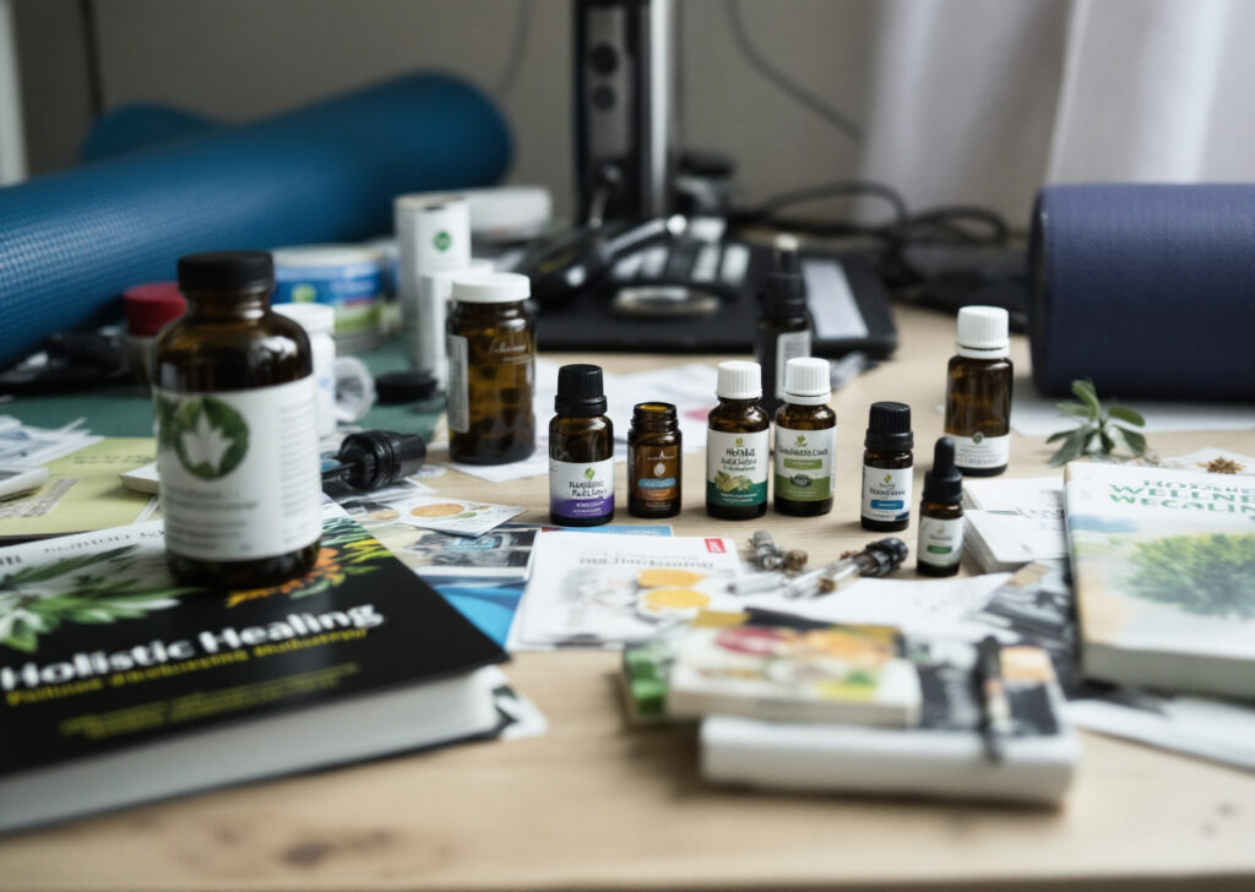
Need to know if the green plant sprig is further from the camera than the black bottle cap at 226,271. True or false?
true
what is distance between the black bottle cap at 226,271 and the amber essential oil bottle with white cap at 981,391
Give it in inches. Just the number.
16.6
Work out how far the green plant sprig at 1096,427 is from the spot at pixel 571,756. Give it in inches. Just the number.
16.5
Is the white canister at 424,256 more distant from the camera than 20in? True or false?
true
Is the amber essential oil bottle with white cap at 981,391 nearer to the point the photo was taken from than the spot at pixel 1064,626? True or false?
false
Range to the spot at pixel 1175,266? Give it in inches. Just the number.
43.7
